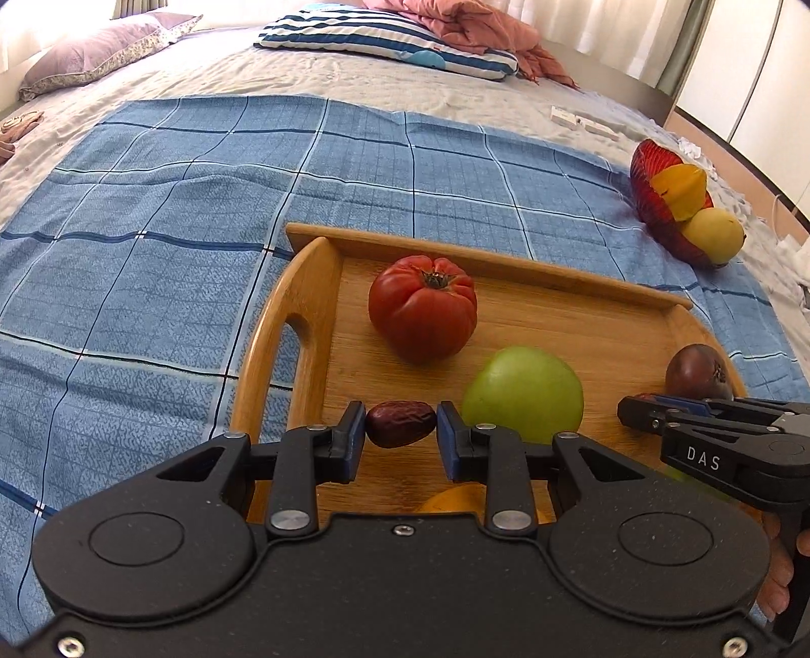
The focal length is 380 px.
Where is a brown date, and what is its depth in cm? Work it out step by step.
Location: (400, 424)
Edge pixels: (401, 400), (401, 447)
Size in the image = 447 − 400 = 47 px
Real size ≈ 1.9 cm
Depth = focal length × real size ÷ size in the image = 380 × 1.9 ÷ 47 = 15.4 cm
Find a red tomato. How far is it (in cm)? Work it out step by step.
Location: (422, 309)
Edge pixels: (392, 263), (459, 351)
Size in the image = √((459 − 392)² + (351 − 263)²) = 111 px
Real size ≈ 5.9 cm
Depth = focal length × real size ÷ size in the image = 380 × 5.9 ÷ 111 = 20.2 cm
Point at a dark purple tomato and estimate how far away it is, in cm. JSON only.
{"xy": [698, 372], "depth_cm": 20.1}
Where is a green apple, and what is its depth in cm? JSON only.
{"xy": [524, 392], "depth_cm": 15.2}
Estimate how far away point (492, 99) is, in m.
0.685
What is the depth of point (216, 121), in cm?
37.7
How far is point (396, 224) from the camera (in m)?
0.303
